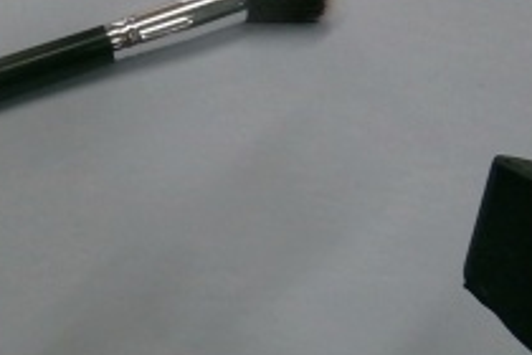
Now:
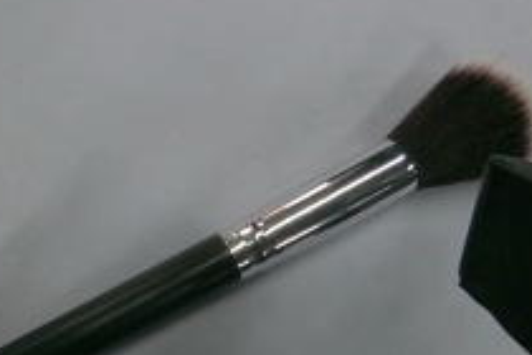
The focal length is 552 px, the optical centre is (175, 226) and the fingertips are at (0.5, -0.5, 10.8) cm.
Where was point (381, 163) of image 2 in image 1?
out of view
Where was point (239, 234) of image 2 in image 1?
[115, 24]
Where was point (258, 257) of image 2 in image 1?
[127, 42]
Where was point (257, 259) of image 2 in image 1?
[127, 44]
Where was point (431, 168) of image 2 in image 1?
[263, 12]
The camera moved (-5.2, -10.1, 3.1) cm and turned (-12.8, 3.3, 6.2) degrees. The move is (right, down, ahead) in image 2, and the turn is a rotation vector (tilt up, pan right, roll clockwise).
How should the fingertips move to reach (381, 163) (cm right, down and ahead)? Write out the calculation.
Same point in image 1: out of view, so can't triangulate
Depth ≈ 12.8 cm
Right of the camera = (x − centre x) × depth ÷ focal length = (381 − 175) × 12.8 ÷ 552 = 4.8 cm
Down from the camera = (y − centre y) × depth ÷ focal length = (163 − 226) × 12.8 ÷ 552 = -1.5 cm
Offset = (right, down, depth) − fingertips = (4.8, -1.5, 12.8) − (0.5, -0.5, 10.8) = (4.3, -1.0, 2.0) cm
If I closed now, would that point be between the fingertips? no
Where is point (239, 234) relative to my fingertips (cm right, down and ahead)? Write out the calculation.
Same point in image 1: (115, 24)
Lens distortion: small
With the camera's turn undone = (115, 24) rotated by (12.8, -3.3, -6.2) degrees = (42, -123)
Disparity in y = -123 − 234 = -357 px
Pixels from centre = -123 − 226 = -349 px
Depth = (focal length × move down − pixels from centre × move ahead) ÷ disparity = (552 × (-10.1) − (-349) × 3.1) ÷ (-357) = (-5575.2 − (-1081.9)) ÷ (-357) = -4493.3 ÷ (-357) = 12.6 cm
Right of the camera = (x − centre x) × depth ÷ focal length = (239 − 175) × 12.6 ÷ 552 = 1.5 cm
Down from the camera = (y − centre y) × depth ÷ focal length = (234 − 226) × 12.6 ÷ 552 = 0.2 cm
Offset = (right, down, depth) − fingertips = (1.5, 0.2, 12.6) − (0.5, -0.5, 10.8) = (1.0, 0.7, 1.8) cm
If I closed now, would that point be between the fingertips? no
